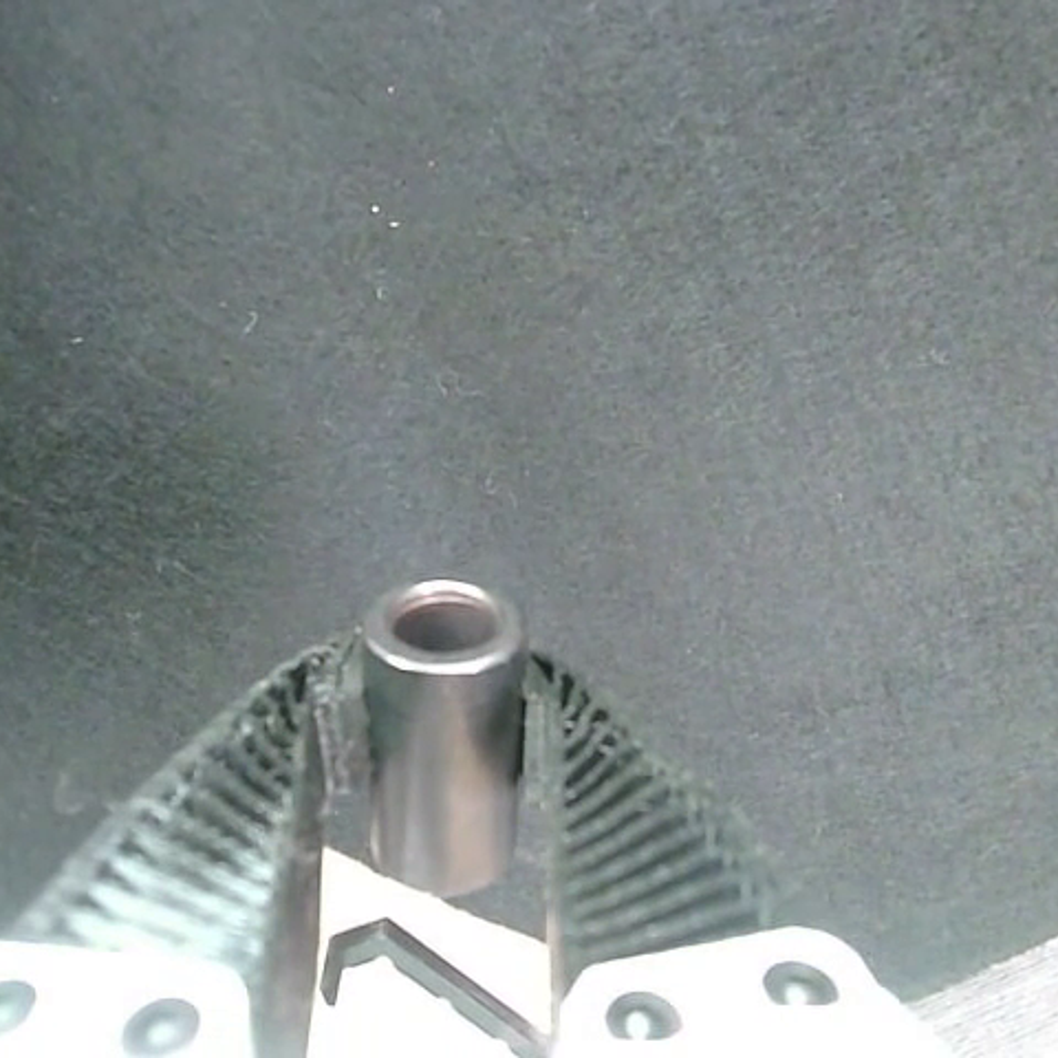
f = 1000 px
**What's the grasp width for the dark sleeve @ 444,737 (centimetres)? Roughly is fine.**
2 centimetres.

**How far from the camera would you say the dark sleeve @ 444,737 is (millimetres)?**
118 millimetres.

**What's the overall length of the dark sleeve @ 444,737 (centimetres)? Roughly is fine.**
4 centimetres.

